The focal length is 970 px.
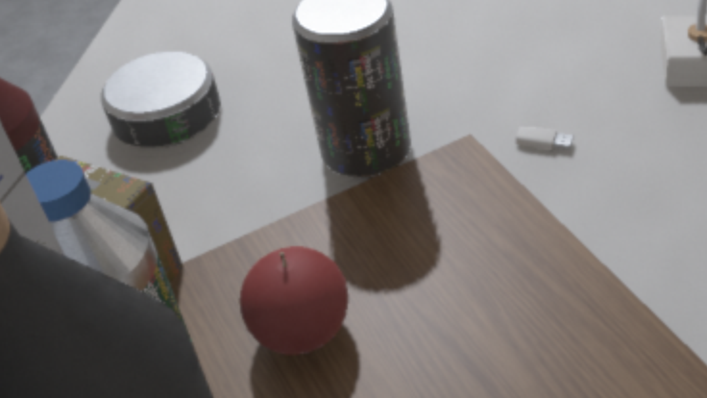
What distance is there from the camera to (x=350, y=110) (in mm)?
641

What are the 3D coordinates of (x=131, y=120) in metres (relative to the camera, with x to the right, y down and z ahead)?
(-0.161, -0.058, 0.728)

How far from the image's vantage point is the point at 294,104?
0.77 meters

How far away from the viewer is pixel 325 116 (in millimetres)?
653

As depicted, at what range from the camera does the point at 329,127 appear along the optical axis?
65.9cm

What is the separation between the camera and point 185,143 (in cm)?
74.9

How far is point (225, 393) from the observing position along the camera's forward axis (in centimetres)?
56.9

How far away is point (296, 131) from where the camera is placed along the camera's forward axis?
740 mm

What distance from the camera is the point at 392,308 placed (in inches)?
23.44

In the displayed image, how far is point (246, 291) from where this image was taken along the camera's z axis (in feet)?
1.83
